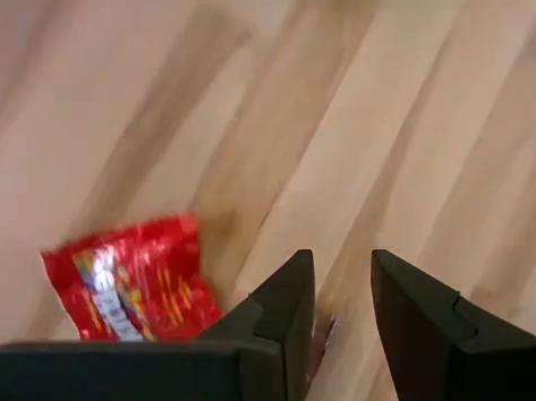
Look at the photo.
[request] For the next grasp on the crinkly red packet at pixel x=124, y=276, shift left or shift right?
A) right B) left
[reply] B) left
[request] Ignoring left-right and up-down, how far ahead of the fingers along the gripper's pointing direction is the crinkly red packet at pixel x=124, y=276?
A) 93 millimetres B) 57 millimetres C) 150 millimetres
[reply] B) 57 millimetres
